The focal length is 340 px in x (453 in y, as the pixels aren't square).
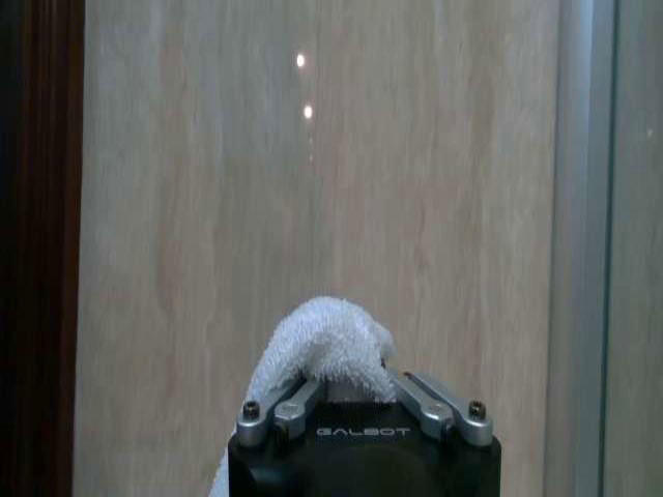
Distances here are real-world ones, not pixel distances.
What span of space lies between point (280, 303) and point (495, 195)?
212mm

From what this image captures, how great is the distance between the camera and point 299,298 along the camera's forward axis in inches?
12.10

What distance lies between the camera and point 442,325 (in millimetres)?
313

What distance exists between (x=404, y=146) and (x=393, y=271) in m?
0.087

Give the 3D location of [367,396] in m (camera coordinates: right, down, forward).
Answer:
(0.014, 0.048, 0.154)

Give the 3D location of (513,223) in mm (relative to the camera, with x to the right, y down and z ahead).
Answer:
(164, -22, 314)

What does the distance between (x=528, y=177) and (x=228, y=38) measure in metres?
0.292

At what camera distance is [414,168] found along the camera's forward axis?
0.312 meters

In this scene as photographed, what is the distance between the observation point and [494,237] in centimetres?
31.3

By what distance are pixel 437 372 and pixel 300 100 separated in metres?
0.225

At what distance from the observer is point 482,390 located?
1.029 ft

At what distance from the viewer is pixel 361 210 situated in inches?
12.19

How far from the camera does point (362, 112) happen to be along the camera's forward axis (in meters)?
0.309

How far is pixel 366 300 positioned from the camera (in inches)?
12.28

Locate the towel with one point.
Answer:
(323, 347)
